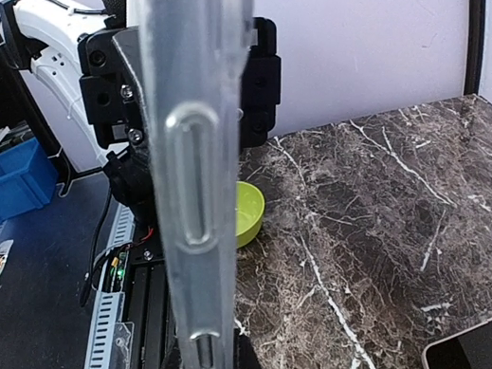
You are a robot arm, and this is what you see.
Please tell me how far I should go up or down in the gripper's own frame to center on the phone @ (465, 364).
17.8 cm down
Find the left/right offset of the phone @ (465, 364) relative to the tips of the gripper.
26.4 cm right
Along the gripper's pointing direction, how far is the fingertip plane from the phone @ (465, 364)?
6.3 cm
